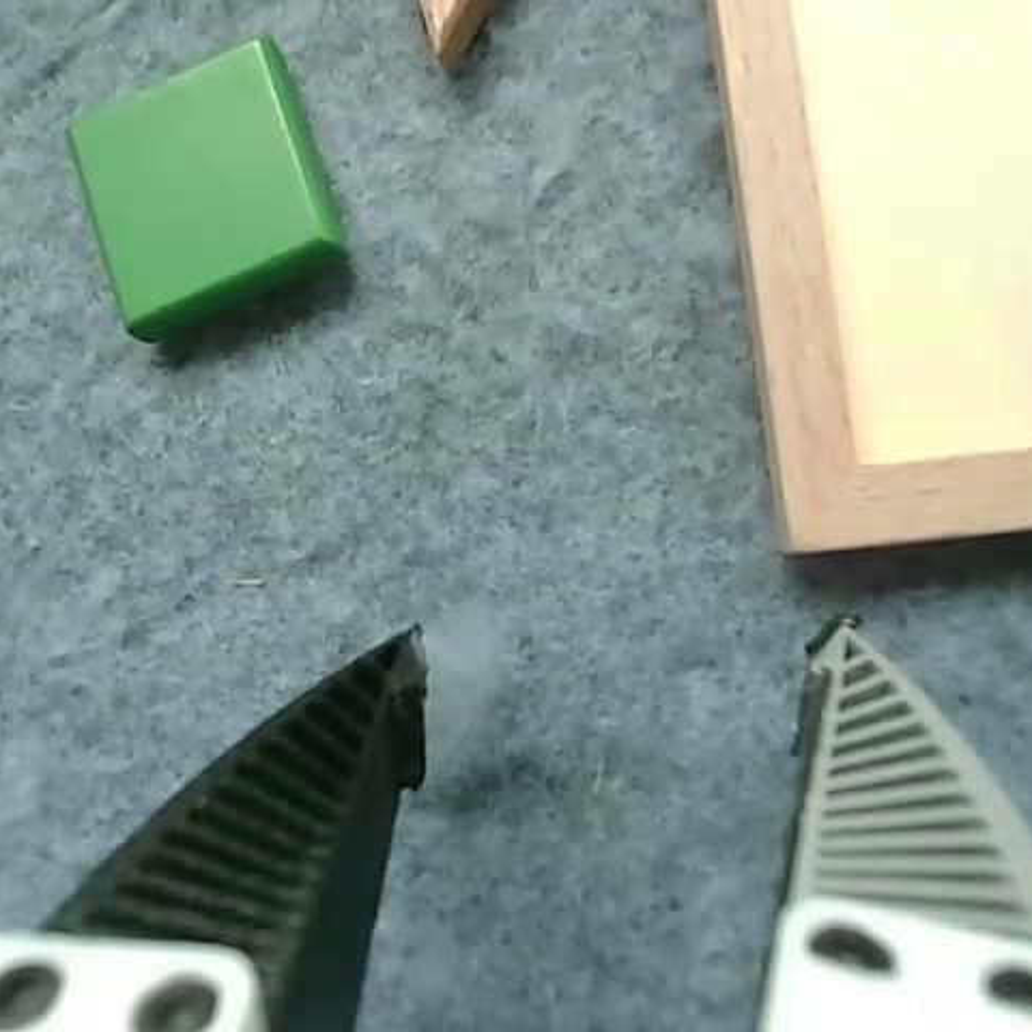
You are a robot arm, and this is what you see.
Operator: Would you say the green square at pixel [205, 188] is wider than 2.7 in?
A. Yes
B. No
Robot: B. No
